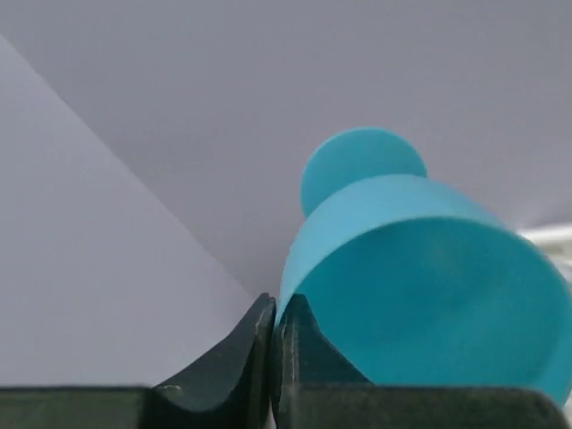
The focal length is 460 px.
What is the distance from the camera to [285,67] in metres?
0.539

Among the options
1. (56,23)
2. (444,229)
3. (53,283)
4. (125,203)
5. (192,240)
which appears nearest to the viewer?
(444,229)

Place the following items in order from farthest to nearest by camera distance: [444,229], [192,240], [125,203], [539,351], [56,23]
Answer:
[192,240] > [125,203] > [56,23] > [444,229] > [539,351]

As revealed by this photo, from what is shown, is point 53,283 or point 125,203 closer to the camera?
point 53,283

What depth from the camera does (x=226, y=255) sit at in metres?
0.699

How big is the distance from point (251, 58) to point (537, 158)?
0.398 metres

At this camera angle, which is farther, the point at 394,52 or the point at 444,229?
the point at 394,52

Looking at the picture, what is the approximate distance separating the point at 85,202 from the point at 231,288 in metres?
0.270

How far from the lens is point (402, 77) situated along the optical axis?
0.549 meters

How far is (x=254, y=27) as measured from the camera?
1.683 ft

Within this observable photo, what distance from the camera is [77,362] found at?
0.397 meters

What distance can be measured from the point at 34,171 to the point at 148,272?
0.161 m

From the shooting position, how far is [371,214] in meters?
0.135

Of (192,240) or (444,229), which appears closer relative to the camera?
(444,229)

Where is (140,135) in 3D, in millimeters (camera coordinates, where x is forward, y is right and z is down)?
(580, -178, -96)

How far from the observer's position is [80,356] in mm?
403

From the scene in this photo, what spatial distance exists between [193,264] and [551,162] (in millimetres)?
508

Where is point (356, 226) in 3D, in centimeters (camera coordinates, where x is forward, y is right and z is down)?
(13.2, 2.0, 0.3)

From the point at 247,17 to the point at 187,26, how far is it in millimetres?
65

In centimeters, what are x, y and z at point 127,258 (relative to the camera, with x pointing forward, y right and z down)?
(52.5, -17.9, 5.0)

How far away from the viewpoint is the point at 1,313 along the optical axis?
0.358 m

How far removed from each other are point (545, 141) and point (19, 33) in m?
0.634

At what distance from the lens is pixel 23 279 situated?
0.390 m
